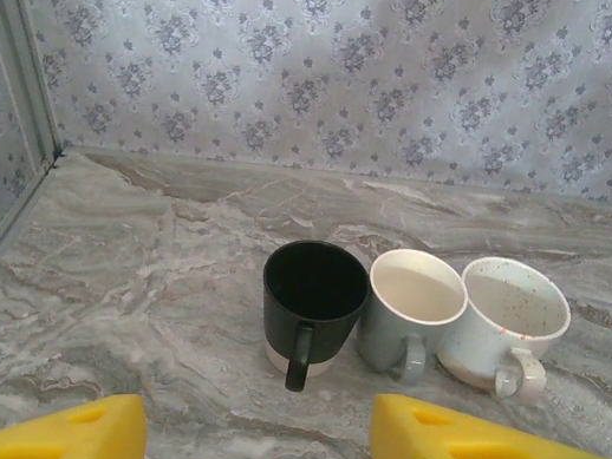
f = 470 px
(1) Which answer, right or left, is the mistaken side of the gripper where the black mug at (318, 289) sits in the camera view?
Solution: left
(2) If the pale mug at (420, 292) were exchanged with the black mug at (318, 289), would the pale mug at (420, 292) have to travel rightward in the camera's view?
Solution: no
(3) If an outpainting tool extended the scene outward past the pale mug at (420, 292), away from the white speckled mug at (518, 315), which border would grow, left or right?
Solution: left
(4) Panning which way, left or right, would bring the white speckled mug at (518, 315) through the centre of the view before it exits?
Solution: right
